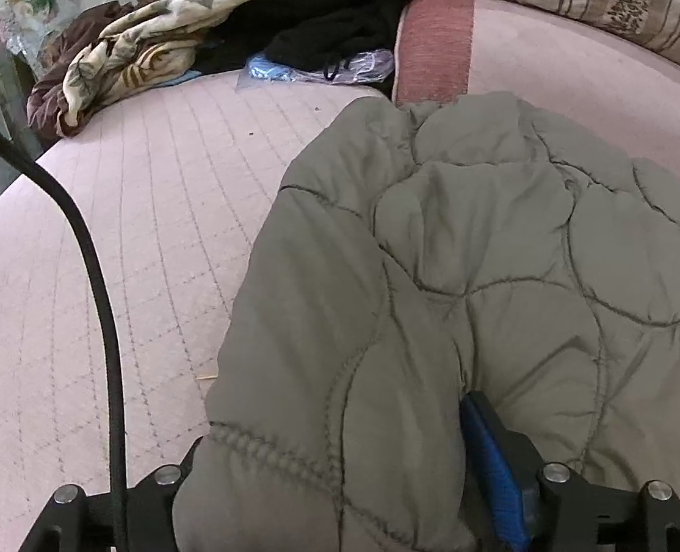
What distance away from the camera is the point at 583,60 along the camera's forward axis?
1.275 feet

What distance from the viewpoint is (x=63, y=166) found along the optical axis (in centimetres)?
40.8

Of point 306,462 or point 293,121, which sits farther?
point 293,121

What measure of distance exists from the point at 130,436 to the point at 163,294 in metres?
0.107

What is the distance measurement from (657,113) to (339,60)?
1.658ft

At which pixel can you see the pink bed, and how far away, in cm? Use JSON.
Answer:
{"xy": [59, 320], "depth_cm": 23.0}

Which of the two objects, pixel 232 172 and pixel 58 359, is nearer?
pixel 58 359

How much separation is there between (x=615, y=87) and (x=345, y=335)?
565mm

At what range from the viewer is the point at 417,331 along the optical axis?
119 mm

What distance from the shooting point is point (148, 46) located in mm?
493

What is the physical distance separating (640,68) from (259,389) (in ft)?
2.140

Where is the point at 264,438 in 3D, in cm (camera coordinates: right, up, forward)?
(-1.7, -3.6, 7.8)

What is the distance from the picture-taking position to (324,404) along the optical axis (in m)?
0.090

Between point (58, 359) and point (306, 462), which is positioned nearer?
point (306, 462)

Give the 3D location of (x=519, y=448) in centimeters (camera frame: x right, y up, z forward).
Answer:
(4.4, -4.2, 7.8)

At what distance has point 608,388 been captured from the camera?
0.108 metres

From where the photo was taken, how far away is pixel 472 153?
0.610ft

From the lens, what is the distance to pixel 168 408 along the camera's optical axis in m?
0.190
